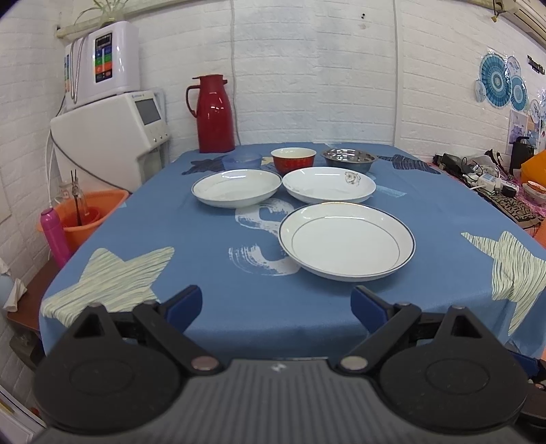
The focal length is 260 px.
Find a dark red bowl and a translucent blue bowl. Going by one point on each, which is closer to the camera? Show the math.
Dark red bowl: pixel (287, 159), depth ≈ 55.1 cm
Translucent blue bowl: pixel (238, 161), depth ≈ 75.0 cm
Comparison: 55.1 < 75.0
Closer: dark red bowl
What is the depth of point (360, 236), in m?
0.348
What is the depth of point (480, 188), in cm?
78.2
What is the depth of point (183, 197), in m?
0.510
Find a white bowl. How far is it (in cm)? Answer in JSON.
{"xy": [315, 184], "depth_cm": 52.6}
